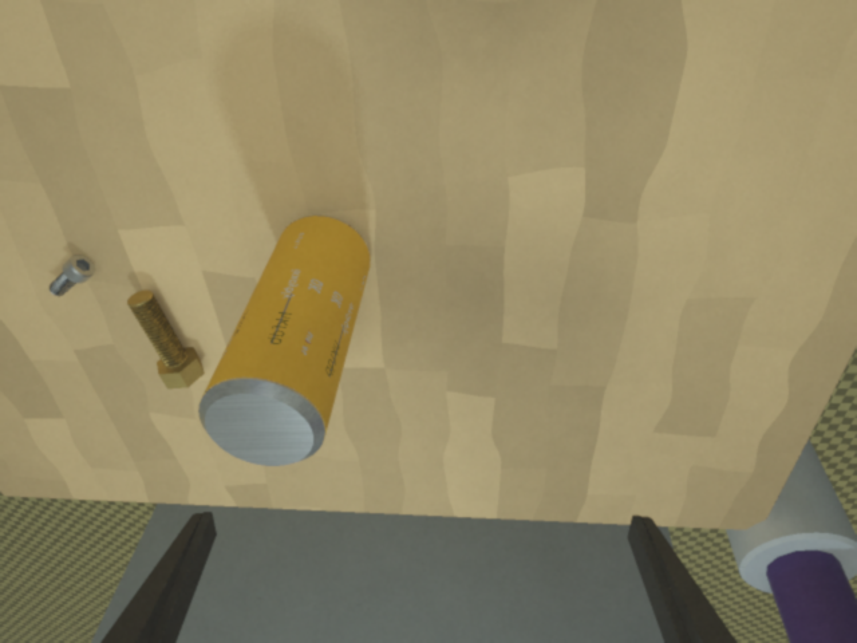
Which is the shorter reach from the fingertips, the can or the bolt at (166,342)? The can is the nearer one.
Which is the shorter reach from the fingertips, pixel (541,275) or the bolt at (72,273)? Pixel (541,275) is the nearer one.
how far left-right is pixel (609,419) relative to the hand Close to 126 millimeters right.
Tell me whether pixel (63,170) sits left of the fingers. yes
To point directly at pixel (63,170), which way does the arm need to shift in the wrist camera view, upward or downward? Up, toward pixel (63,170).
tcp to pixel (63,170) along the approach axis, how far 239 millimeters from the fingertips.
